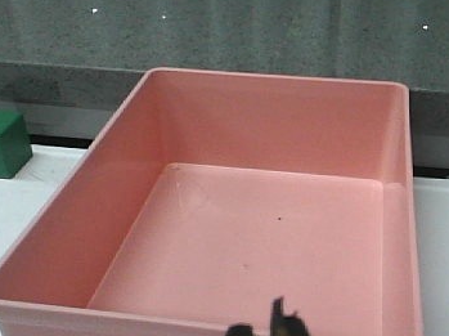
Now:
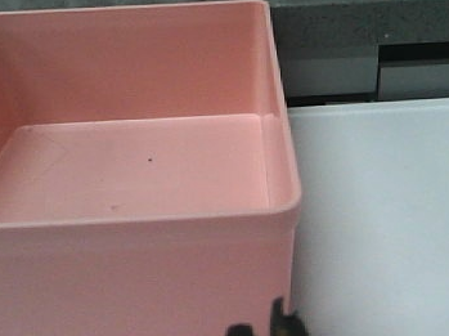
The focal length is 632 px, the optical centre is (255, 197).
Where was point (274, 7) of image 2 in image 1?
[413, 90]
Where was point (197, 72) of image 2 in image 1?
[331, 139]
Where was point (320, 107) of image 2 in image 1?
[443, 181]
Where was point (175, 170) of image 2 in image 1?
[301, 233]
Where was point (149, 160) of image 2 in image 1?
[279, 218]
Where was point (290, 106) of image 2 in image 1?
[412, 173]
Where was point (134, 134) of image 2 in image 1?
[267, 187]
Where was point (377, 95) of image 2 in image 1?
out of view
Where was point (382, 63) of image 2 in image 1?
out of view
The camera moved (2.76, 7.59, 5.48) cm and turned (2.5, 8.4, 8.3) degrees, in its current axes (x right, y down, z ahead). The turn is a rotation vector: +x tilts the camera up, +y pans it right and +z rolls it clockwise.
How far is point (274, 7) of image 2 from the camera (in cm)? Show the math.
Same point in image 1: (413, 90)
Lens distortion: small
Without the rotation = (413, 90) rotated by (-2.5, -8.4, -8.3) degrees = (302, 106)
Parallax in y = 106 - 7 = 99 px
Pixels from centre = 106 - 197 = -91 px
Depth = (focal length * move down - pixels from centre * move ahead) / parallax = (632 * 7.59 - (-91) * 5.48) / 99 = (4796.88 - (-498.68)) / 99 = 5295.56 / 99 = 53.5 cm
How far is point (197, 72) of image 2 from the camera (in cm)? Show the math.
Same point in image 1: (331, 139)
Lens distortion: small
Without the rotation = (331, 139) rotated by (-2.5, -8.4, -8.3) degrees = (231, 163)
Parallax in y = 163 - 72 = 91 px
Pixels from centre = 163 - 197 = -34 px
Depth = (focal length * move down - pixels from centre * move ahead) / parallax = (632 * 7.59 - (-34) * 5.48) / 91 = (4796.88 - (-186.32)) / 91 = 4983.2 / 91 = 54.8 cm
